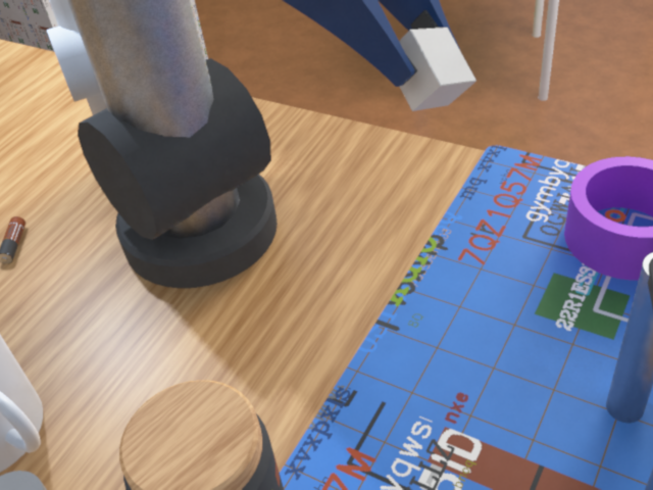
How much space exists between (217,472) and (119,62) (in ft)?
1.017

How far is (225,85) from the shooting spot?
61.7 centimetres

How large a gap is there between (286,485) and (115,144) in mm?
274

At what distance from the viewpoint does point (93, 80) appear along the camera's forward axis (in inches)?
26.38

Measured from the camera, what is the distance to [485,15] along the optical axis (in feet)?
9.115

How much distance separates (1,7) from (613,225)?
1745 millimetres

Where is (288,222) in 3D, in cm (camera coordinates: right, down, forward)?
(-3.5, -2.1, 71.3)

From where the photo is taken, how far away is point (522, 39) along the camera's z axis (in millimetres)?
2640

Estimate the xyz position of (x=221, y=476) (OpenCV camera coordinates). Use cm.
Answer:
(-4.9, 10.8, 36.1)

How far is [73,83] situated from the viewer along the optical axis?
0.664 metres

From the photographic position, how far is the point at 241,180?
0.646m

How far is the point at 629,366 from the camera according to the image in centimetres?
49.2

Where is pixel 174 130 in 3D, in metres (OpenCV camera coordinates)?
(-0.115, -0.087, 0.586)

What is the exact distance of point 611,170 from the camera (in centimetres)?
65.2

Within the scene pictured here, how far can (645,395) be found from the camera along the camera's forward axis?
0.509m
